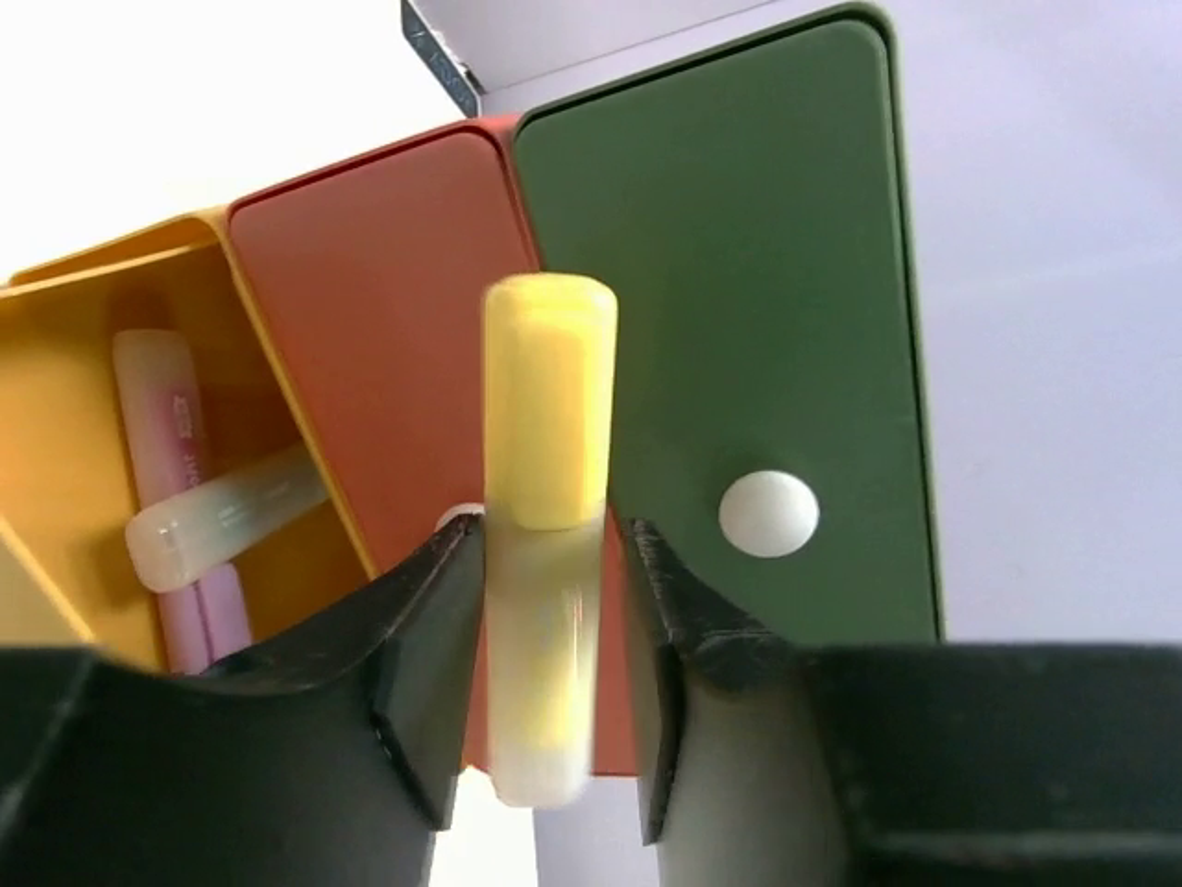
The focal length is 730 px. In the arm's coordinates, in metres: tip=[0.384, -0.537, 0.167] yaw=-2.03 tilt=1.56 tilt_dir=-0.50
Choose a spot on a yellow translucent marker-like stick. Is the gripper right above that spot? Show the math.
Yellow translucent marker-like stick: pixel (547, 322)
Spot straight below the gripper: (551, 532)
Error right in the image ≈ -0.041 m
Error up in the image ≈ 0.017 m
Image right, in the arm's axes = (cos(yaw), sin(yaw)) = (cos(-2.03), sin(-2.03)) = (-0.443, -0.896)
Image up, in the arm's axes = (-sin(yaw), cos(yaw)) = (0.896, -0.443)
Move = error right × image right + error up × image up = -0.041 × (-0.443, -0.896) + 0.017 × (0.896, -0.443) = (0.033, 0.029) m
New position = tip + move = (0.384, -0.537) + (0.033, 0.029) = (0.417, -0.508) m
Length of the move = √(0.033² + 0.029²) = 0.044 m
Lined up (within 0.02 m)? 0.044 ≥ 0.02, so no
